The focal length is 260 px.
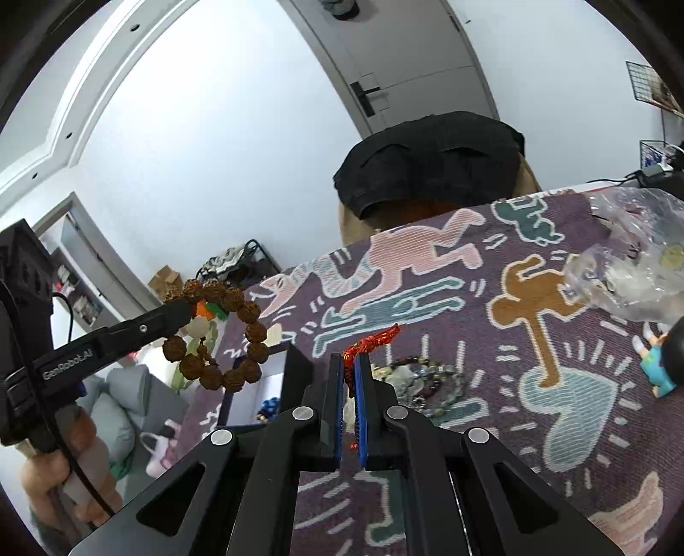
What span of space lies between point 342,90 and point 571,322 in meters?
1.558

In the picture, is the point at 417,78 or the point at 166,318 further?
the point at 417,78

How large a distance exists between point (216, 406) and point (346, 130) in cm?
153.9

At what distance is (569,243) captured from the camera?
0.279 metres

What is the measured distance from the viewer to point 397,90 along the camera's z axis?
1.150m

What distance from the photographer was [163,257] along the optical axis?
2.061 meters

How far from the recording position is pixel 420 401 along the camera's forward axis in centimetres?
25.0

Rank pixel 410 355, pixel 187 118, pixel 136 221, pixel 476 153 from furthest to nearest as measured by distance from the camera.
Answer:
1. pixel 136 221
2. pixel 187 118
3. pixel 476 153
4. pixel 410 355

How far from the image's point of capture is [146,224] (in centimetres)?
181.7

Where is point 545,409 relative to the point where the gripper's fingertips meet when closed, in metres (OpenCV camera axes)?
(0.184, 0.071, 0.046)

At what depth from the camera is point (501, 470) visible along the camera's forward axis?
50mm

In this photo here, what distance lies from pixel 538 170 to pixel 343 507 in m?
1.579

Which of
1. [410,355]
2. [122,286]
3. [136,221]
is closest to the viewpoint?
[410,355]

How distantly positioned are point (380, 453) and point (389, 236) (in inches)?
15.99

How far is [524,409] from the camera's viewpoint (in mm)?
188

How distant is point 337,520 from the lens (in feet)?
0.612

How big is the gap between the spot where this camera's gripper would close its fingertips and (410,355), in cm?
18.9

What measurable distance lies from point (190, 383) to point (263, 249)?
125.6 centimetres

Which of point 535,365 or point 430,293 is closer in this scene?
point 535,365

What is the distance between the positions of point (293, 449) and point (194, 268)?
2503mm

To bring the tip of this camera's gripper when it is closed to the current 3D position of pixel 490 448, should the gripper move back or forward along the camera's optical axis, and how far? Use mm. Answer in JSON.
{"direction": "back", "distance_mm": 72}

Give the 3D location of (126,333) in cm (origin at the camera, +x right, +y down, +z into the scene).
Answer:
(-12.7, 2.2, 11.2)

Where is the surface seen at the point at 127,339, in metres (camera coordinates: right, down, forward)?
(-0.129, 0.026, 0.114)

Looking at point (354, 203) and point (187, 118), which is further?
point (187, 118)

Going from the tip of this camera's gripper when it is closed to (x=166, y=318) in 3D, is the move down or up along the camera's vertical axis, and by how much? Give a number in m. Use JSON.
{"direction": "up", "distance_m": 0.021}

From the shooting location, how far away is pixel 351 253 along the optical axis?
47.6cm

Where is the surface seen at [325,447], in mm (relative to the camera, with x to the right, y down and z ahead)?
(-6, 45, 68)
